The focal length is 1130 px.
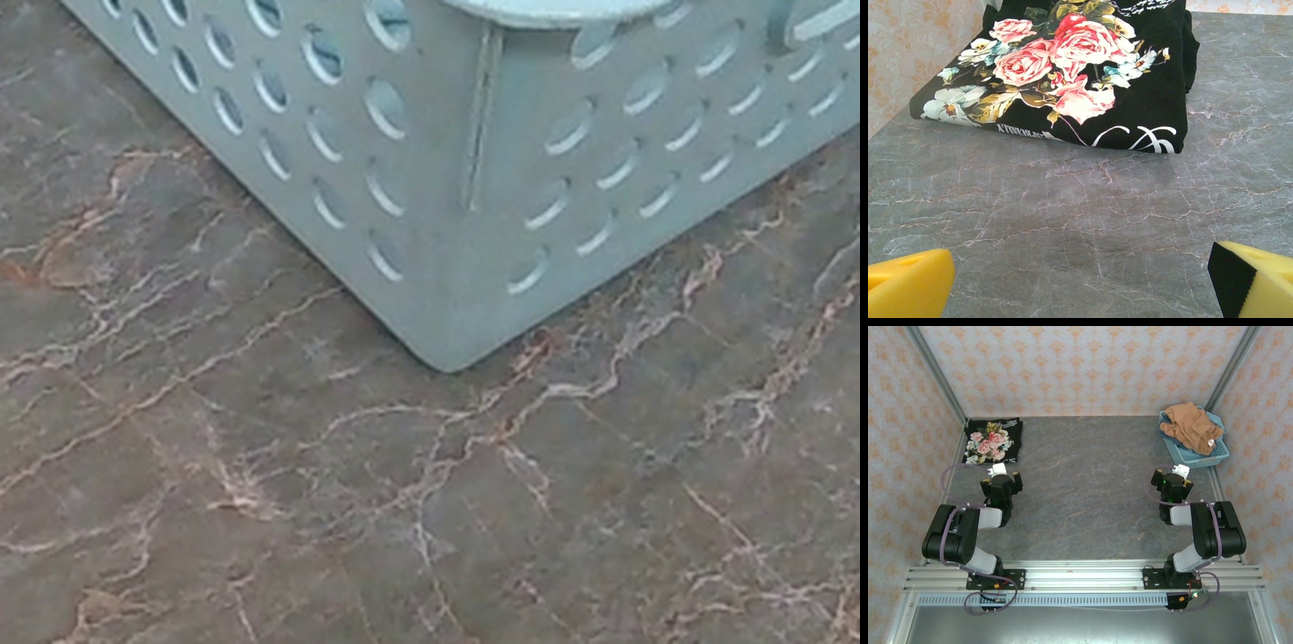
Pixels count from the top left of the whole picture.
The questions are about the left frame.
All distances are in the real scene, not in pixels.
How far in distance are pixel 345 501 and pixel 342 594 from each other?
16 mm

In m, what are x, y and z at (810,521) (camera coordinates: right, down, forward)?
(0.058, 0.031, 0.185)

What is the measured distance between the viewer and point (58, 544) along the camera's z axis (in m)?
0.17

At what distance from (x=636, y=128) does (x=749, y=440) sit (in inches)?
2.38

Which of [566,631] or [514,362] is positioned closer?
[566,631]

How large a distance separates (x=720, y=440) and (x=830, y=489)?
18mm

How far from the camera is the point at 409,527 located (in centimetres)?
17.8

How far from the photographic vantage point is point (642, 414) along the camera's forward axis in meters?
0.20

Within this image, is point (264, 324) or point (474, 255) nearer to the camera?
point (474, 255)

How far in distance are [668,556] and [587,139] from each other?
66mm

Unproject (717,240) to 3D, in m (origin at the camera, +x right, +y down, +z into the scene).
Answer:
(0.053, -0.015, 0.221)

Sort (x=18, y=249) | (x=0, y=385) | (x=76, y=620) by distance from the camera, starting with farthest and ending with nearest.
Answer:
(x=18, y=249) → (x=0, y=385) → (x=76, y=620)

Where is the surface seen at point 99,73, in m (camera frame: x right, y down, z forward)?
(-0.074, -0.055, 0.243)

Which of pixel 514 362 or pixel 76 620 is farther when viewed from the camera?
pixel 514 362

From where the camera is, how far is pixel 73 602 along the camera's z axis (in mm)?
166

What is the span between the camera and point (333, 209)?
18.9 cm

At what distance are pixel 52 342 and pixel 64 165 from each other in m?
0.05

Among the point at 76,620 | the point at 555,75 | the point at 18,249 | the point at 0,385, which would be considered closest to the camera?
the point at 555,75

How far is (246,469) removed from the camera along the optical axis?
0.18 metres

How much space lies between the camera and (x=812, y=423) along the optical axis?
197mm

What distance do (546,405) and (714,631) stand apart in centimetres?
4.4

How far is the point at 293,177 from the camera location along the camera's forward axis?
0.636ft

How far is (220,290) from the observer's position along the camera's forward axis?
20.6 cm
